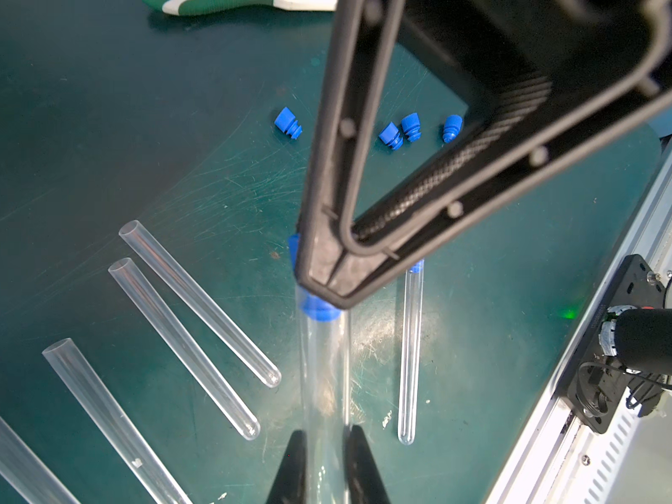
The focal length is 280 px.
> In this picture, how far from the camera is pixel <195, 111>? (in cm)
Around 21.7 centimeters.
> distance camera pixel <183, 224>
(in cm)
Somewhere near 20.6 centimeters.
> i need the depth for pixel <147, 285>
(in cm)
I'd estimate 19.3 centimeters.
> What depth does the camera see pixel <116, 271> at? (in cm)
18.9 centimeters from the camera.
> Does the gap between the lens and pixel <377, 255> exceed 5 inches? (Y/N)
N
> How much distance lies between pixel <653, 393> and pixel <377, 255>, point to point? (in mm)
Around 450 millimeters, point to point.
